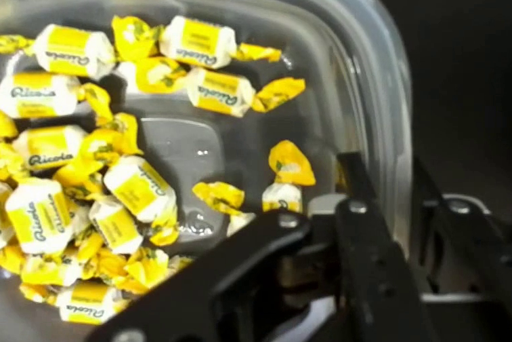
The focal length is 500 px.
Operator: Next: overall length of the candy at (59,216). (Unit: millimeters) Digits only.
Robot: 28
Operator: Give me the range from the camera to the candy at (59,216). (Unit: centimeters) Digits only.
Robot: 17.7
